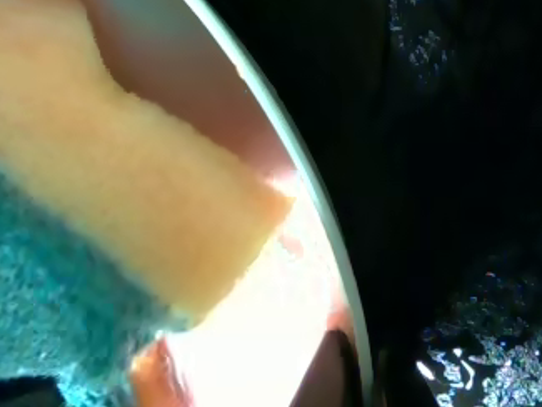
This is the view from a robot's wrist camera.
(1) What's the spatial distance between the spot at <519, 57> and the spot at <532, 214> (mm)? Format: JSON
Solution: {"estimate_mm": 24}
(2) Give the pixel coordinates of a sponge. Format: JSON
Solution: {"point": [39, 194]}
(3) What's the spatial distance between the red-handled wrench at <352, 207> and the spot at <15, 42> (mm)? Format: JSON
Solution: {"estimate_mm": null}
